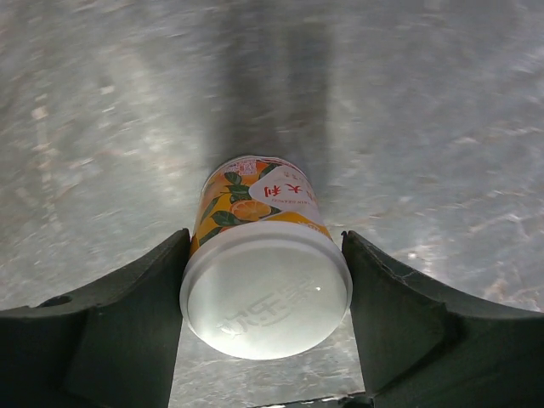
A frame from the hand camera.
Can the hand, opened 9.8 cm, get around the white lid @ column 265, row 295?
Yes

